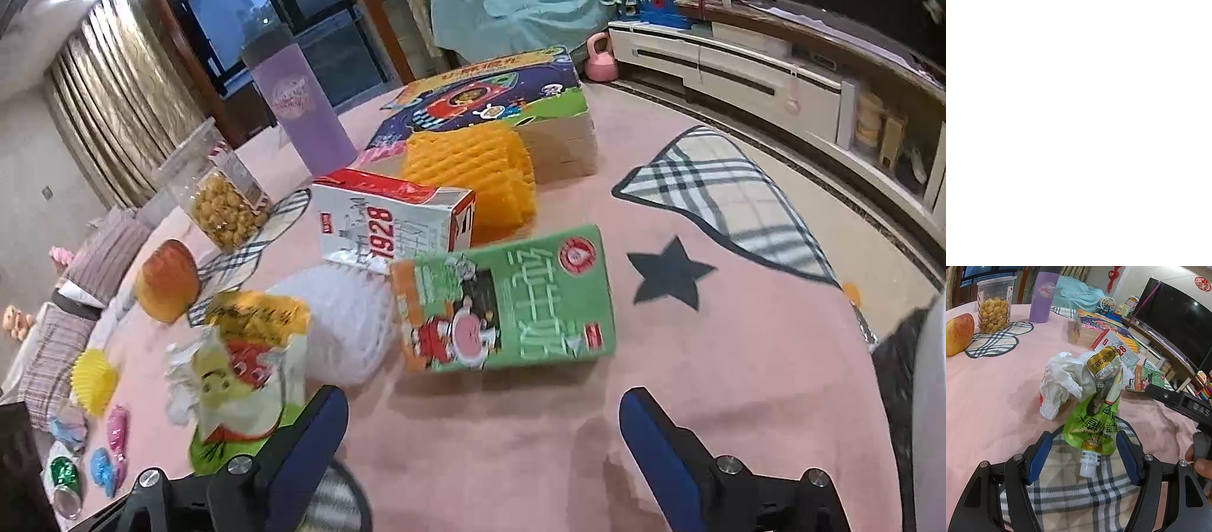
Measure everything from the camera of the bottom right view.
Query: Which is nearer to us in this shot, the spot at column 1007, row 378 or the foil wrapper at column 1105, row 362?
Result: foil wrapper at column 1105, row 362
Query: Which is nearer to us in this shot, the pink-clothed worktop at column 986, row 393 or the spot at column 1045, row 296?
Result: pink-clothed worktop at column 986, row 393
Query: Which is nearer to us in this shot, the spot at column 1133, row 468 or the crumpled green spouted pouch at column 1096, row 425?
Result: spot at column 1133, row 468
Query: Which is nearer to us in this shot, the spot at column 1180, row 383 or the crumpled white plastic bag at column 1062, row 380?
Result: crumpled white plastic bag at column 1062, row 380
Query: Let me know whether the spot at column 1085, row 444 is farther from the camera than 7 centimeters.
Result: Yes.
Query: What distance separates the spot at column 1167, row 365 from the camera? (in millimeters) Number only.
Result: 1090
